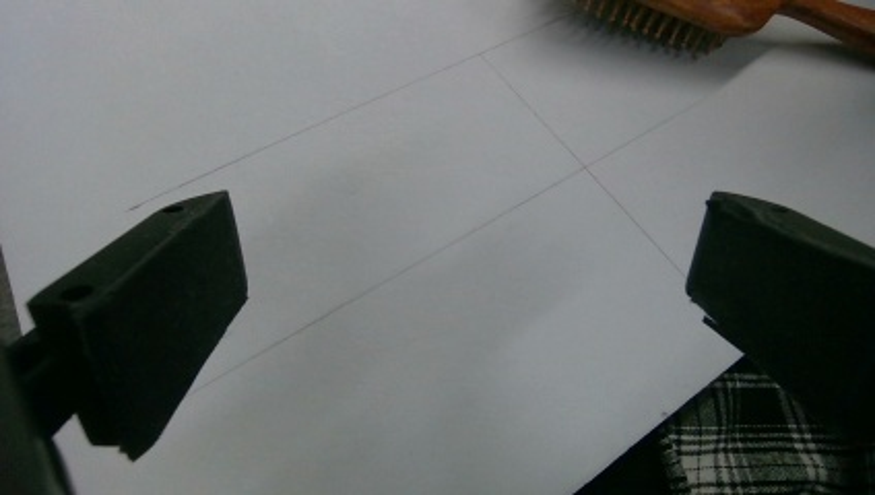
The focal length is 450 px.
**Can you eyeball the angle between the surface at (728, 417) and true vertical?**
76°

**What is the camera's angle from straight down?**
26°

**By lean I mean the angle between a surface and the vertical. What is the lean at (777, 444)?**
78°

